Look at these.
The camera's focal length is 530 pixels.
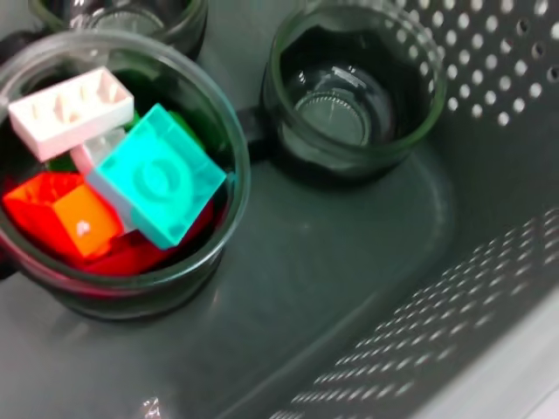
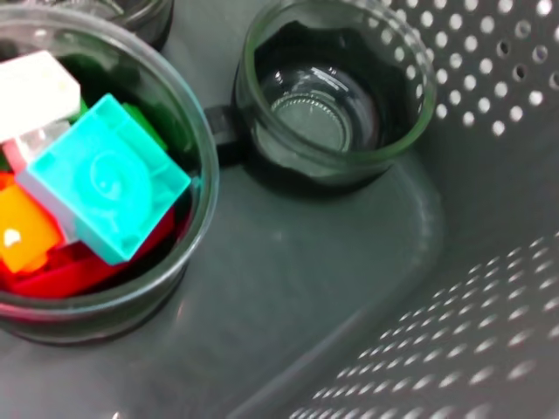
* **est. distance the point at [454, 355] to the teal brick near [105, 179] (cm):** 9.2
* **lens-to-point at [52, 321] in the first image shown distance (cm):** 21.6
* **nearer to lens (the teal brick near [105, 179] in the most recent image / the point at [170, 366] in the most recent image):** teal brick near [105, 179] in the most recent image
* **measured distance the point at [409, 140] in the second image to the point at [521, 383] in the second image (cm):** 12.8
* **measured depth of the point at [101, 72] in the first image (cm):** 16.7
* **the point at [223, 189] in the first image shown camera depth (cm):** 17.5
